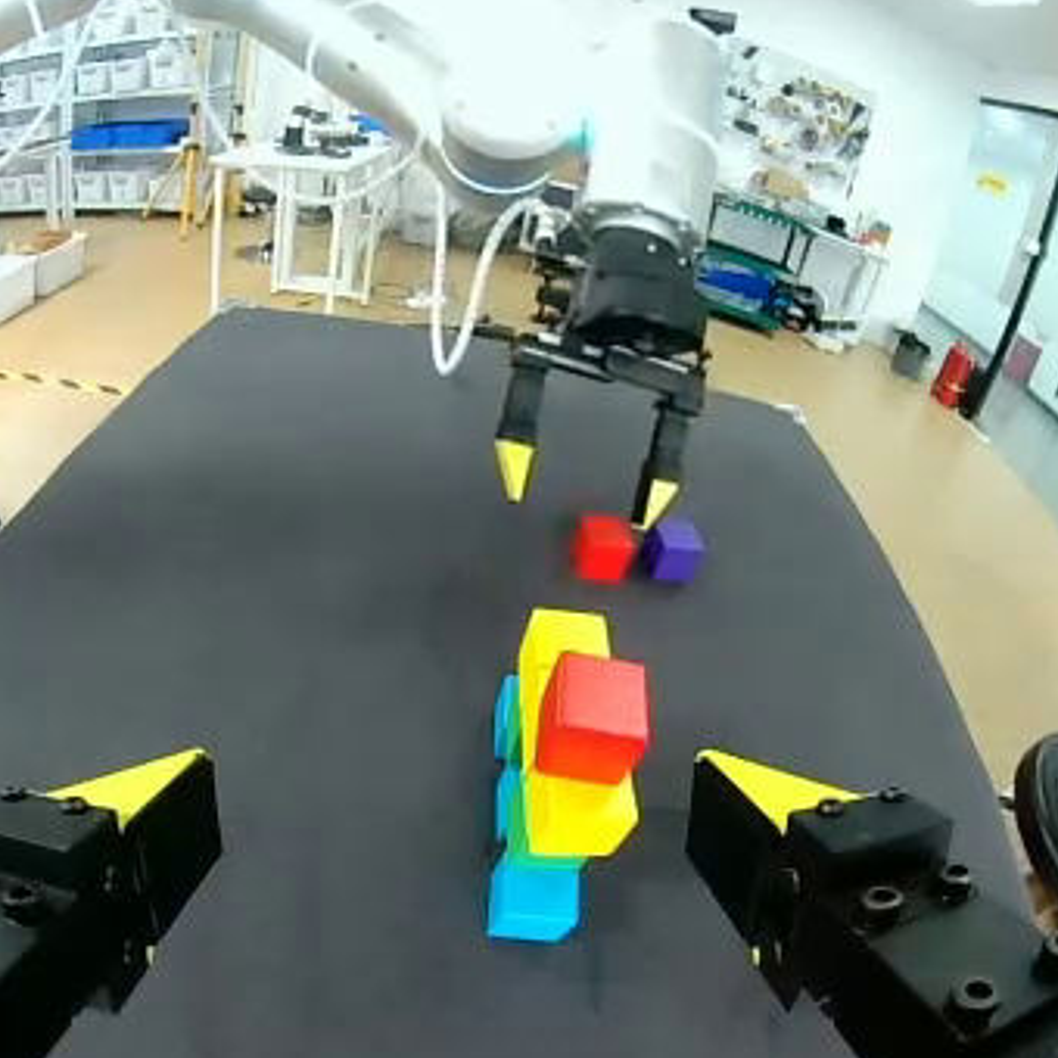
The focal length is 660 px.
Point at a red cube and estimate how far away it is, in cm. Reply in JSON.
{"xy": [599, 707], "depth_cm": 19.3}
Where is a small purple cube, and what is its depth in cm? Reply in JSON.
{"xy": [676, 552], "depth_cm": 41.9}
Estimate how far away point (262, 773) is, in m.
0.274
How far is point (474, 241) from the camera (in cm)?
373.2
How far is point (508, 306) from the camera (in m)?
2.990
